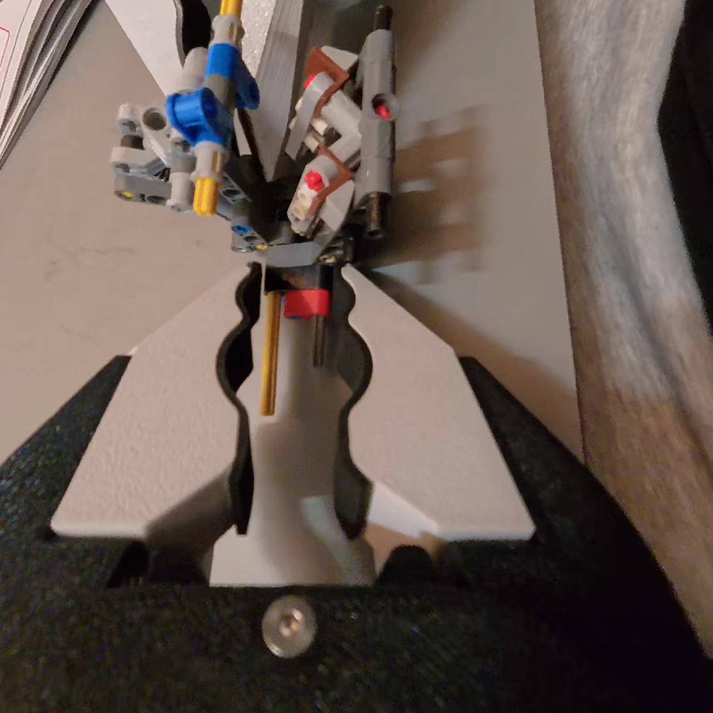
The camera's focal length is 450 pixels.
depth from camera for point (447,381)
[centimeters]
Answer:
About 9.4 cm.
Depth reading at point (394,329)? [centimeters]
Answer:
About 10.6 cm.
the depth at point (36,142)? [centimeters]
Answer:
About 20.0 cm.
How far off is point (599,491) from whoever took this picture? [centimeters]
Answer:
About 7.7 cm.
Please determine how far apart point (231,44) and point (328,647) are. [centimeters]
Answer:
About 11.0 cm.
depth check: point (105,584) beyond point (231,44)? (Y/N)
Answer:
N.
